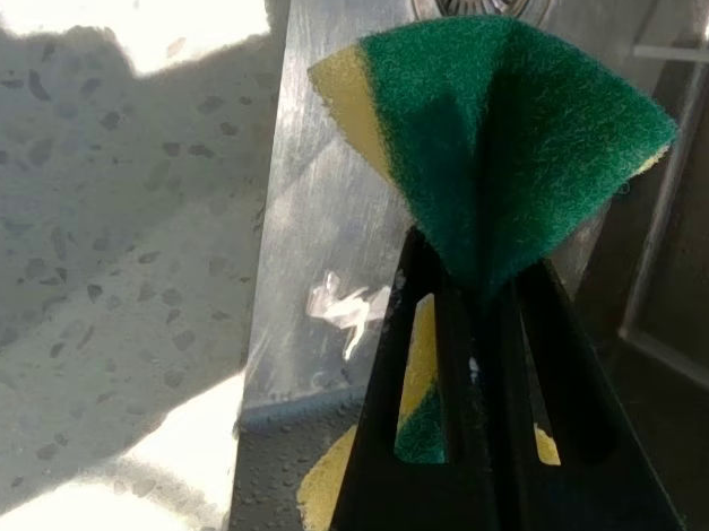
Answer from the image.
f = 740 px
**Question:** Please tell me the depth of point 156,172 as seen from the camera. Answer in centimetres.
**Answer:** 11 cm

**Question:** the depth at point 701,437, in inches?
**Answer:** 20 in

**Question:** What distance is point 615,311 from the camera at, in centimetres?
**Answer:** 60 cm

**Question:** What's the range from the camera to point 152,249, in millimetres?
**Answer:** 116 mm

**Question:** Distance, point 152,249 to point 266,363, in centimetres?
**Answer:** 31 cm

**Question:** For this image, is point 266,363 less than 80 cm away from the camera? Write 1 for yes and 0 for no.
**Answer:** 1

